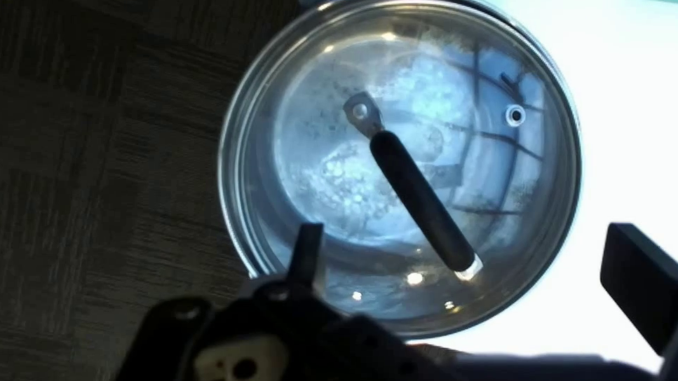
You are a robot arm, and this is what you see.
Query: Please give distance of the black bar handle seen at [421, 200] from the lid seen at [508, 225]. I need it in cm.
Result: 11.8cm.
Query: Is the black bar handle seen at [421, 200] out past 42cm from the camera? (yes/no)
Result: No.
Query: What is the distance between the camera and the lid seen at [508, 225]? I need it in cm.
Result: 29.8cm.
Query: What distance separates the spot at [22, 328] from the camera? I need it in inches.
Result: 38.9in.
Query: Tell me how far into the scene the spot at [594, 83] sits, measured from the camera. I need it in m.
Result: 0.339m.
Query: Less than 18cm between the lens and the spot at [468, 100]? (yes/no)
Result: No.
